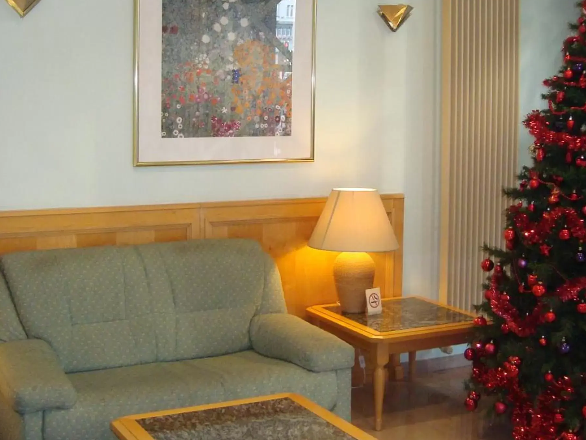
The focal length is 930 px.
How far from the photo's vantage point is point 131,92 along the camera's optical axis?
14.1ft

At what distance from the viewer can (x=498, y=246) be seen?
5.23m

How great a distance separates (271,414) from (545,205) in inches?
58.1

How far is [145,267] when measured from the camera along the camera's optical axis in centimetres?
416

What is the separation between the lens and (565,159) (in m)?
3.86

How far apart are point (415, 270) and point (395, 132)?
2.54 ft

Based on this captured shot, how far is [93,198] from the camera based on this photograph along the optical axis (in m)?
4.29

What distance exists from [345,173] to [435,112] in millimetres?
635

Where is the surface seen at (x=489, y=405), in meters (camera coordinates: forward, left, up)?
(4.57, -0.95, -0.90)

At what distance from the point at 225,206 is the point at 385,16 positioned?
132 cm

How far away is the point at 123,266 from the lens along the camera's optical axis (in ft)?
13.5

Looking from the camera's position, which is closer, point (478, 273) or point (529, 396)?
point (529, 396)

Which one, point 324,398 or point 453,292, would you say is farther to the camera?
point 453,292

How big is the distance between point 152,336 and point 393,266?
5.02 ft

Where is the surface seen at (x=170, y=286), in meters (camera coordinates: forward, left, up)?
(4.18, 0.54, -0.29)

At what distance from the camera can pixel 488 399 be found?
15.2 feet

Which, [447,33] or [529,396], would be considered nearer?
[529,396]

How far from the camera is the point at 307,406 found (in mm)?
3383

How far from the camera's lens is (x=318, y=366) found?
3.86 metres

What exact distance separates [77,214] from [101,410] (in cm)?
110

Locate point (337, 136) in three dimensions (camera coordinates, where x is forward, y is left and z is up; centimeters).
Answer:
(485, -23, 44)
